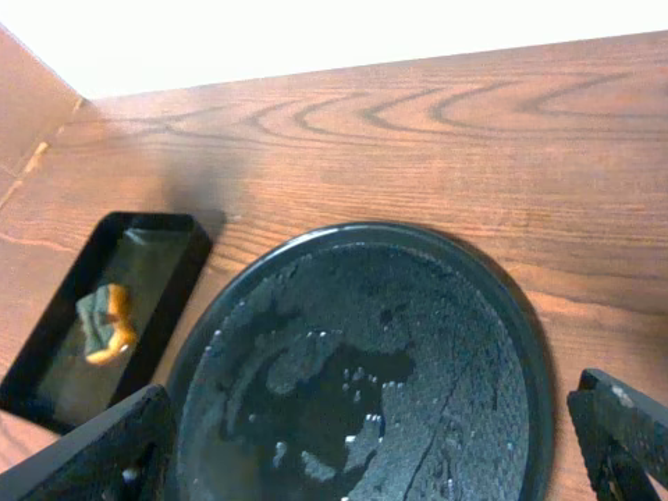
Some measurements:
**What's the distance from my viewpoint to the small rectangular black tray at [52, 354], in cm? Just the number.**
59

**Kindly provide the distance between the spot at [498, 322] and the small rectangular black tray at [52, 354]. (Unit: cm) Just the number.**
54

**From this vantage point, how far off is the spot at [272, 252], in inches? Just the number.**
20

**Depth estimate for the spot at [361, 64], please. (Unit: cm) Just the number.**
64

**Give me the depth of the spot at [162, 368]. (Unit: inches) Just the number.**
20

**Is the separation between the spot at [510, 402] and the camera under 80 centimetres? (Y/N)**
Y

